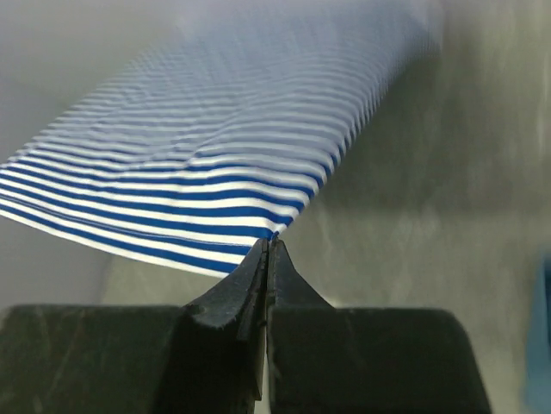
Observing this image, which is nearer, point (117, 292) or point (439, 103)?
point (439, 103)

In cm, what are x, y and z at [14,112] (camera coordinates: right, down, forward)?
(-59.5, -20.6, 74.1)

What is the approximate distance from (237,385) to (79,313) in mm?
40

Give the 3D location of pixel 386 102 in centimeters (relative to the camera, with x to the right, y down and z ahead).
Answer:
(16.2, -16.0, 52.3)

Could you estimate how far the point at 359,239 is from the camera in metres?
0.461

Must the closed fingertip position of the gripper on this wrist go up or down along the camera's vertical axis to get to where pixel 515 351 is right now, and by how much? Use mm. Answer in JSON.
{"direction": "down", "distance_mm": 120}

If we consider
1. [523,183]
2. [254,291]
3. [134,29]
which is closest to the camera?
[254,291]

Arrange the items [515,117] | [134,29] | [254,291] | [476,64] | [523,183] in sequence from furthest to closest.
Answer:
1. [134,29]
2. [476,64]
3. [515,117]
4. [523,183]
5. [254,291]

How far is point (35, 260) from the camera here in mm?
739

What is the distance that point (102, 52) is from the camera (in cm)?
60.9

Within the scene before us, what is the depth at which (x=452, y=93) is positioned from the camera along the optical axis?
1.511 ft

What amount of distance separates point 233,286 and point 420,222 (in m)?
0.377

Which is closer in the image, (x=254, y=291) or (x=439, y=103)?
(x=254, y=291)

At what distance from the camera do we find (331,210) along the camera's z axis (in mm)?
506

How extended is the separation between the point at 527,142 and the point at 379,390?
453 mm

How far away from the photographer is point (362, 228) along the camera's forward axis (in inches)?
18.32

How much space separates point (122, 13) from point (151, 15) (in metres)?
0.047

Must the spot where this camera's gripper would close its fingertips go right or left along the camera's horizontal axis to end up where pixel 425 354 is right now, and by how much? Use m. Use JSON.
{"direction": "right", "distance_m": 0.018}

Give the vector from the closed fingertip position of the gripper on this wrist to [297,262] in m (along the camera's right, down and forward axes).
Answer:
(0.028, 0.067, 0.359)

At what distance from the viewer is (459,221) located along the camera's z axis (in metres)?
0.393

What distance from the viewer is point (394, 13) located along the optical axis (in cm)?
43.7

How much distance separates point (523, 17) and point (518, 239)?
29.2 centimetres

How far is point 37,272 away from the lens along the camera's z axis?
73.8 cm

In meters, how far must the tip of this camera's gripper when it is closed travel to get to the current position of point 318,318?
0.117

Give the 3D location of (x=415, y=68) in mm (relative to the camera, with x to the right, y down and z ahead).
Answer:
(204, -210, 515)

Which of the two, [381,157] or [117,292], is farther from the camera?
[117,292]

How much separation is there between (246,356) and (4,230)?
34.13 inches
